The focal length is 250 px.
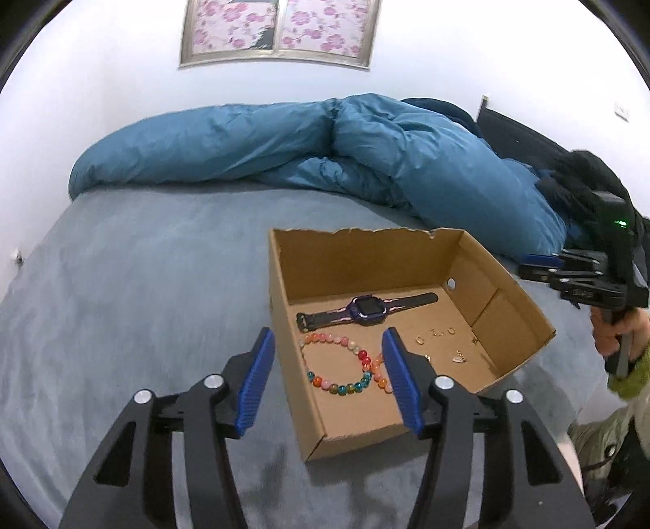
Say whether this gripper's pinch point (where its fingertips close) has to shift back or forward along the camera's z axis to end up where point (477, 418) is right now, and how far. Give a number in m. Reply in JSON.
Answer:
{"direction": "back", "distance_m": 0.071}

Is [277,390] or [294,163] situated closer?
[277,390]

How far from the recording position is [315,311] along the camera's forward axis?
1.072ft

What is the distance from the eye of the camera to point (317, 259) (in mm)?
304

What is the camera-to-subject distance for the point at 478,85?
3.623ft

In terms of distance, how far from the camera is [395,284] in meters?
0.376

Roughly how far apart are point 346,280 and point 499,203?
0.382m

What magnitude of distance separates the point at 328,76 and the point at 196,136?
144.3cm

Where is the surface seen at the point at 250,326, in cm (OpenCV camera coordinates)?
(-9.2, 6.4, 29.2)

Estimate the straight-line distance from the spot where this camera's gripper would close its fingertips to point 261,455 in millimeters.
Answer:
150

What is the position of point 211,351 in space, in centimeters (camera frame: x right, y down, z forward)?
(-13.0, 8.8, 25.5)

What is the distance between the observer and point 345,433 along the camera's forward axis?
20.8cm

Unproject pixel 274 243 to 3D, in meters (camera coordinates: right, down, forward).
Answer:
(-0.051, -0.030, 0.246)

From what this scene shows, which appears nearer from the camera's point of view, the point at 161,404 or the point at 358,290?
the point at 161,404

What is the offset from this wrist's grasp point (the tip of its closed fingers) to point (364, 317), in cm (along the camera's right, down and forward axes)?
(5.0, 2.1, 18.6)

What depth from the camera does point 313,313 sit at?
12.63 inches

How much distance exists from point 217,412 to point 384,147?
55.2 centimetres

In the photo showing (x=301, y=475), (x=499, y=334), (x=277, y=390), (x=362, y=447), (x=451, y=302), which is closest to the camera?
(x=301, y=475)

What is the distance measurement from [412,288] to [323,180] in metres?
0.379

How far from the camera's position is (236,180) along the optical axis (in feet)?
2.073

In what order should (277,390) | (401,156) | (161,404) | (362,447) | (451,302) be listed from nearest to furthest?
(161,404) < (362,447) < (277,390) < (451,302) < (401,156)

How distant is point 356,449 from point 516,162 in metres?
1.205

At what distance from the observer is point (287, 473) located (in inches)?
6.65

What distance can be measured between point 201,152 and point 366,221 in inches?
16.86

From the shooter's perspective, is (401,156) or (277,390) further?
(401,156)

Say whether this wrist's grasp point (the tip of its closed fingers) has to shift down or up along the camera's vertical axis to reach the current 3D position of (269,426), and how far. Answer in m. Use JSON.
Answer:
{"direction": "down", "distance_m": 0.111}

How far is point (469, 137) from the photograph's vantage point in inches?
17.90
